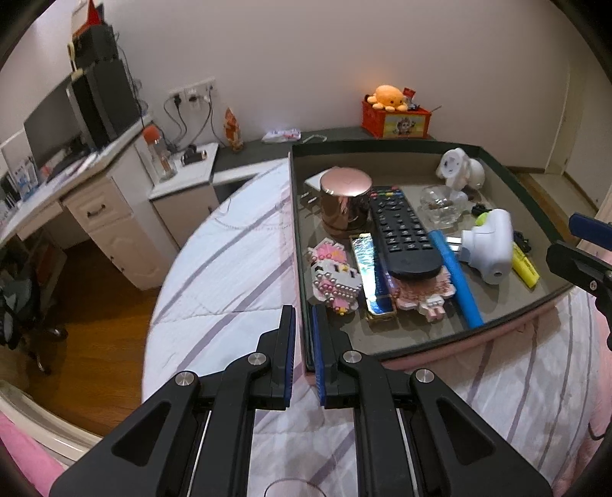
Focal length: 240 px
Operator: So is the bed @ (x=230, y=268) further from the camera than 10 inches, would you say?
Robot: No
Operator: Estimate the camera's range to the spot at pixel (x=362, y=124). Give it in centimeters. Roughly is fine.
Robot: The depth is 116 centimeters.
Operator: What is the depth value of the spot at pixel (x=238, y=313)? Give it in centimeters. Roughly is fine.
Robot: That's 18 centimeters.
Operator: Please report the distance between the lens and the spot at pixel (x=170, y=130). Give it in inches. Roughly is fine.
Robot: About 39 inches.
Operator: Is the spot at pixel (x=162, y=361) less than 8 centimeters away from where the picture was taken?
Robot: No
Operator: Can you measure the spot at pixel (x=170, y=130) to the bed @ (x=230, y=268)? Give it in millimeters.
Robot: Around 1172 millimeters, point to point.
